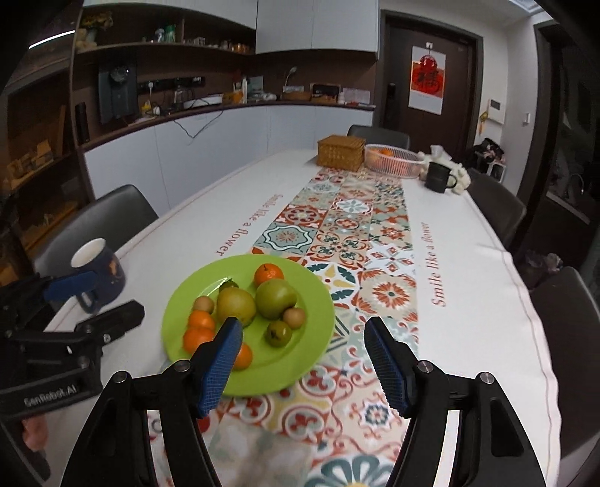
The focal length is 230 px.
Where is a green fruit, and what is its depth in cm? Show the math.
Pixel: (276, 295)
Edge pixels: (258, 310), (289, 284)
Size in the image = √((289 − 258)² + (310 − 284)²) = 40 px
True size ≈ 4.8 cm
Distance = focal length × true size ÷ size in the image = 230 × 4.8 ÷ 40 = 27.6 cm
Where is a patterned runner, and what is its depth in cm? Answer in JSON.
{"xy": [330, 430], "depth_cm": 18.0}
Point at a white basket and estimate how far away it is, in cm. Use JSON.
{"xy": [405, 163], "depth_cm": 73.3}
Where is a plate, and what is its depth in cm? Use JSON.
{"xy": [273, 369], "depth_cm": 22.2}
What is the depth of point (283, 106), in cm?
164.9
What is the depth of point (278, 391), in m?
0.215
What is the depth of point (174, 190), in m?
1.069
